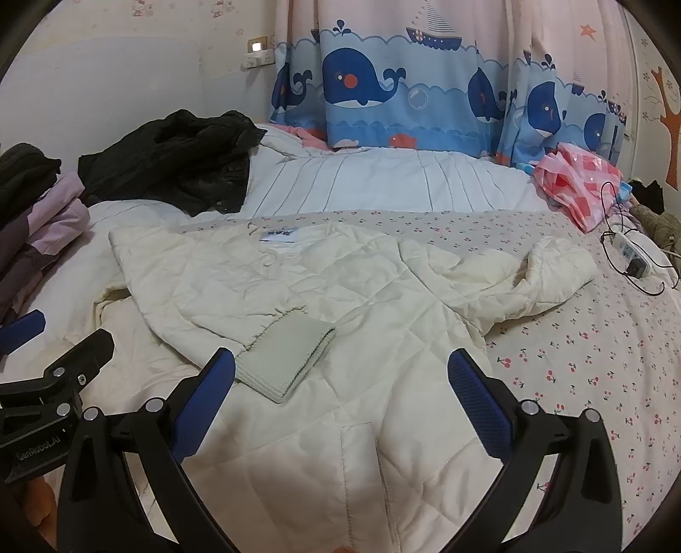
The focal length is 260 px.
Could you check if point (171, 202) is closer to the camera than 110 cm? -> yes
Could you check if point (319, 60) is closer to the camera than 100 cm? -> yes
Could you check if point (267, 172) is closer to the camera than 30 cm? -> no
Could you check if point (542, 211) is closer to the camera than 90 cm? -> yes
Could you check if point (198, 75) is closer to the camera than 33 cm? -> no
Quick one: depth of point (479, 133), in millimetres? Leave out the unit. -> 734
